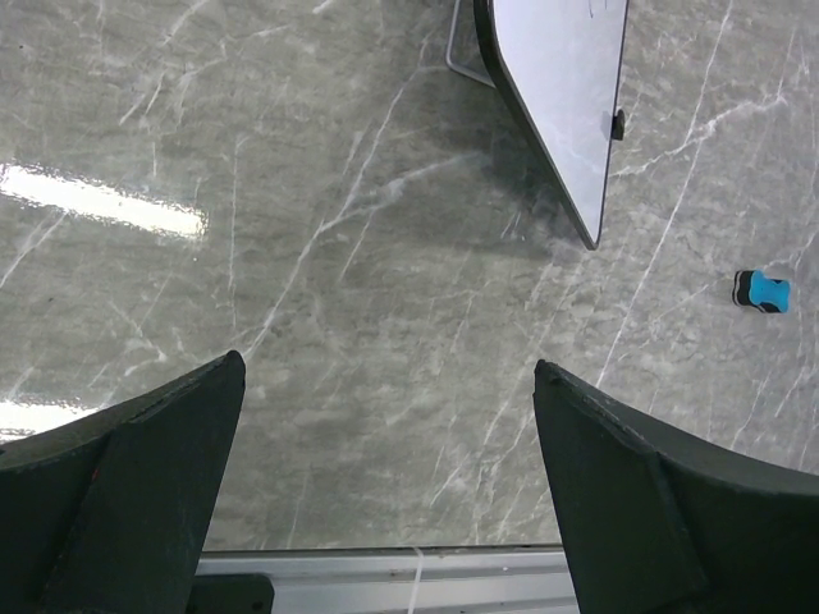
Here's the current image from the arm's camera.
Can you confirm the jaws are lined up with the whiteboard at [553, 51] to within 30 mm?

no

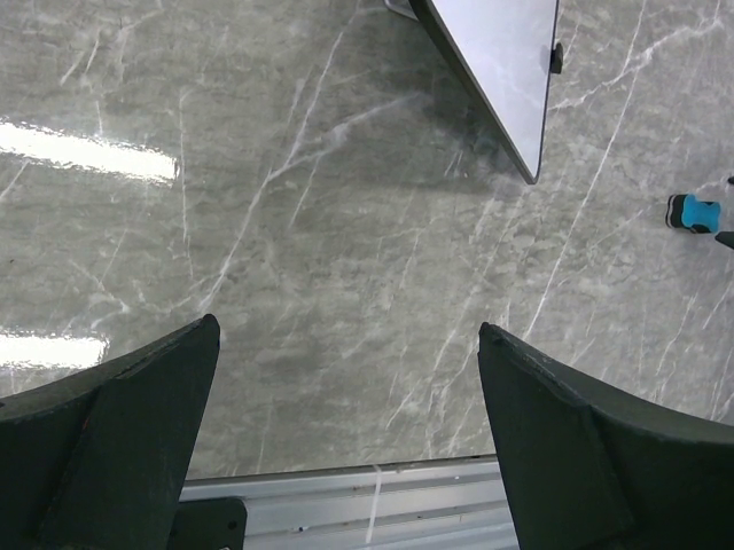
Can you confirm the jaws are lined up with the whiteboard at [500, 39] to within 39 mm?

no

